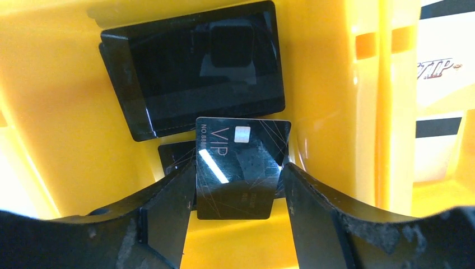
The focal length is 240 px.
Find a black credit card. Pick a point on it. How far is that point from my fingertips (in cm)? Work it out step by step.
Where the fingertips would meet: pixel (238, 167), depth: about 14.9 cm
Black credit card: pixel (241, 144), depth: about 14.1 cm
Ahead = object depth - fingertip depth = 14.1 - 14.9 = -0.8 cm
Right of the fingertips: about 0.2 cm
Down from the fingertips: about -1.4 cm
Total distance = sqrt(ahead^2 + right^2 + down^2) = sqrt((-0.8)^2 + 0.2^2 + (-1.4)^2) = 1.6 cm
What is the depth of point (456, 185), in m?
0.195
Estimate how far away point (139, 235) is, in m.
0.082
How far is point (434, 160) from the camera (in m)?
0.190
